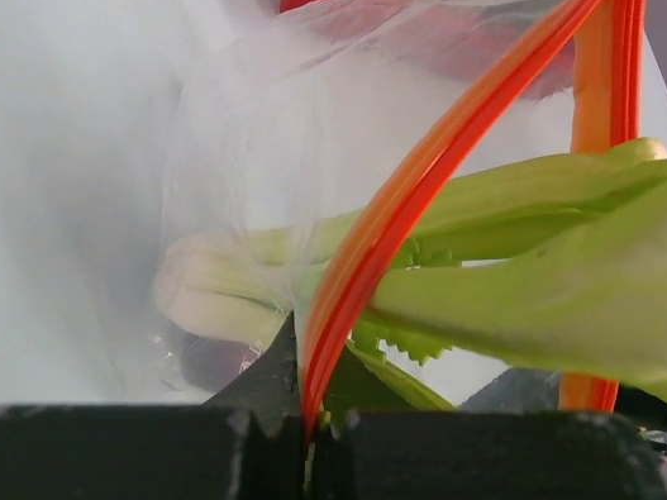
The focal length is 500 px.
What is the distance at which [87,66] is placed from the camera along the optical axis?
12.31 inches

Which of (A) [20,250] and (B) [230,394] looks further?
(A) [20,250]

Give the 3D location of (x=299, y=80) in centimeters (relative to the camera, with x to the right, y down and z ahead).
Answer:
(-2.6, -12.8, 37.5)

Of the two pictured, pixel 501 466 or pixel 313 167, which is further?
pixel 313 167

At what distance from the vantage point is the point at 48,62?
302 millimetres

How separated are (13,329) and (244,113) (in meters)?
0.204

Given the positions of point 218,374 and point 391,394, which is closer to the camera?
point 391,394

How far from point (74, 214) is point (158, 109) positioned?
0.292 ft

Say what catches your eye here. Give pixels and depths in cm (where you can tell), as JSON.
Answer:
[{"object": "eggplant", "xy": [215, 362], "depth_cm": 32.1}, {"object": "zipper", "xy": [437, 144]}]

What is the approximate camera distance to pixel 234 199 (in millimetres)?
344

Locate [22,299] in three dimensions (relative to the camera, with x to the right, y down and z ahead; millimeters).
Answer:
(-181, 28, 281)

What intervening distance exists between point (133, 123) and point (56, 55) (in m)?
0.060

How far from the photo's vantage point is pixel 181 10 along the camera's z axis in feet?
1.135

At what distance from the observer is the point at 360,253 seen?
9.8cm

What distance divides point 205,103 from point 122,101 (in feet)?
0.181

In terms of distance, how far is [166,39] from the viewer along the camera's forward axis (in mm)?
338

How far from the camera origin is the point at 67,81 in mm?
306

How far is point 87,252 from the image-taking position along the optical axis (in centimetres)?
30.0
